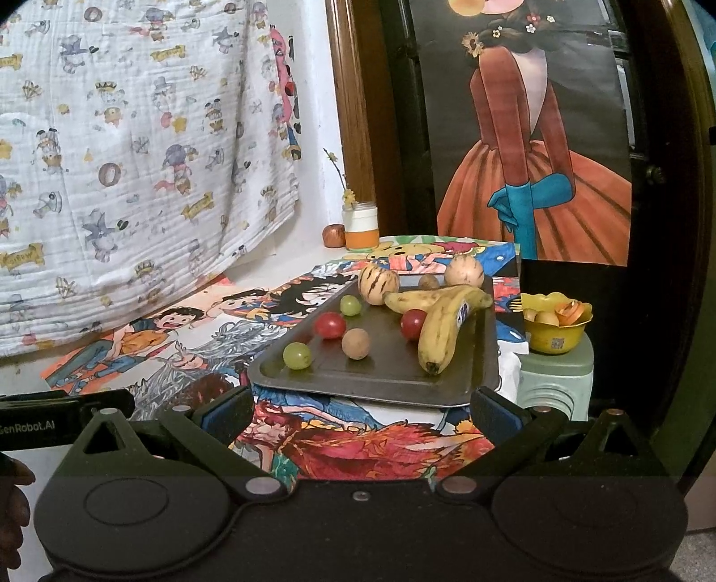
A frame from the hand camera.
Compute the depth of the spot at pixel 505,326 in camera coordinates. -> 31.9 centimetres
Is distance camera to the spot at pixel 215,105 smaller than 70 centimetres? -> yes
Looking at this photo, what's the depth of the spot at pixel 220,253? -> 55.6 centimetres
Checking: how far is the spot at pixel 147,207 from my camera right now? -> 40.4 centimetres
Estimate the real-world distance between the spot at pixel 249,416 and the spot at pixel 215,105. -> 57.4 centimetres
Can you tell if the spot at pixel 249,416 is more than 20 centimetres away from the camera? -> no
